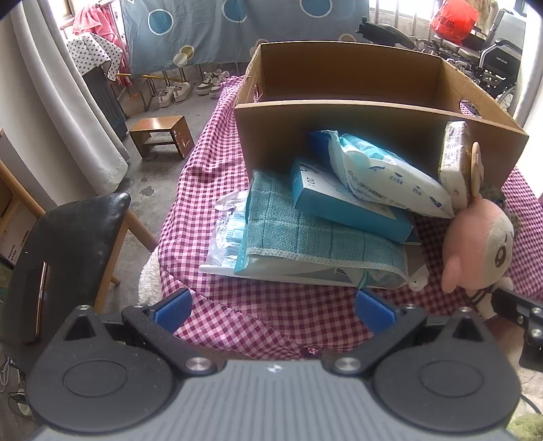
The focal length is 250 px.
### How much is the distance from the surface at (344, 214) to the surface at (107, 280)? Answer in cm.
approximately 39.0 cm

### How much is the distance from the surface at (369, 335) to the surface at (330, 166)? Answer in cm.
approximately 16.5 cm

### How much is the distance from the surface at (293, 315) to the surface at (210, 161)? Answer in cm.
approximately 24.5 cm

### Say which is nearer to the lens: the surface at (107, 280) or the surface at (344, 214).
the surface at (344, 214)

### In terms of depth, which comes first from the camera: the surface at (210, 161) or the surface at (293, 315)?
the surface at (293, 315)

### What is the depth value of the surface at (369, 335)? Answer in cm.
approximately 21.5 cm

